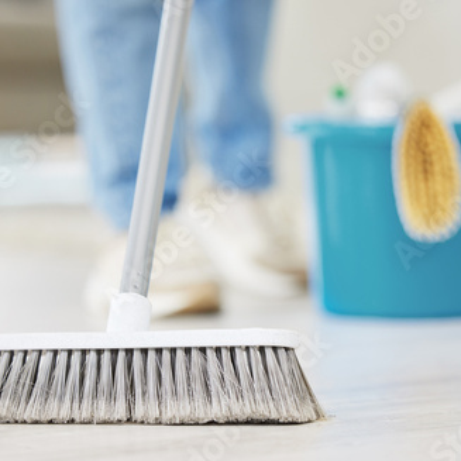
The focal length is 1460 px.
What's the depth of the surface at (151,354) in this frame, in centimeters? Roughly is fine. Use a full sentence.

Relative to the camera, the surface at (151,354) sits at a depth of 123 centimeters.

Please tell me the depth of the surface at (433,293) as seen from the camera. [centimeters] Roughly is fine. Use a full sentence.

The surface at (433,293) is at a depth of 167 centimeters.

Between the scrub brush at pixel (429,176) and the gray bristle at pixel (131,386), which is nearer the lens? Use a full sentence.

Out of the gray bristle at pixel (131,386) and the scrub brush at pixel (429,176), closest to the camera is the gray bristle.

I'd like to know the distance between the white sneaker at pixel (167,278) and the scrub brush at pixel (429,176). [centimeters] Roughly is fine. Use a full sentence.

As the crow flies, the white sneaker at pixel (167,278) to the scrub brush at pixel (429,176) is 37 centimeters.

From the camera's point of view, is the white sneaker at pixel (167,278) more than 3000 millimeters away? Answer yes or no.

no

